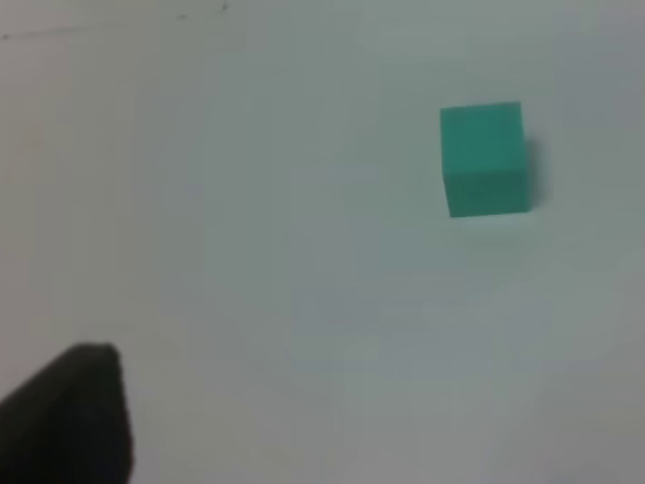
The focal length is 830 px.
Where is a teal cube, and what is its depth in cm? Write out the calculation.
Pixel: (485, 177)
Endpoints: (480, 106), (489, 213)
Apparent size = sqrt((489 - 480)^2 + (213 - 106)^2) = 107 px
Physical size: about 5.4 cm
Distance from the camera = focal length * physical size / apparent size = 830 * 5.4 / 107 = 41.9 cm
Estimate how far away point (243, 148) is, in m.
0.467
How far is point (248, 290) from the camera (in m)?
0.410
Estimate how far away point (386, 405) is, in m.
0.365
